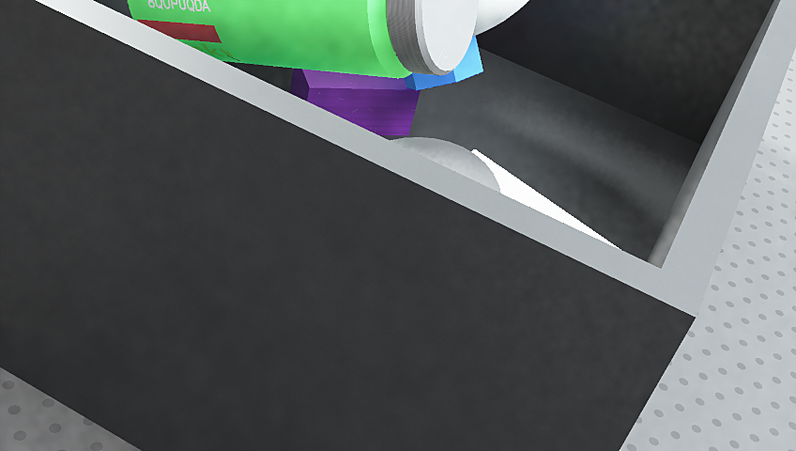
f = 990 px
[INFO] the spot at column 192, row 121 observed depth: 27.5 cm.
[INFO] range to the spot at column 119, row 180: 30.1 cm.
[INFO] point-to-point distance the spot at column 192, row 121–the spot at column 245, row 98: 2.1 cm.
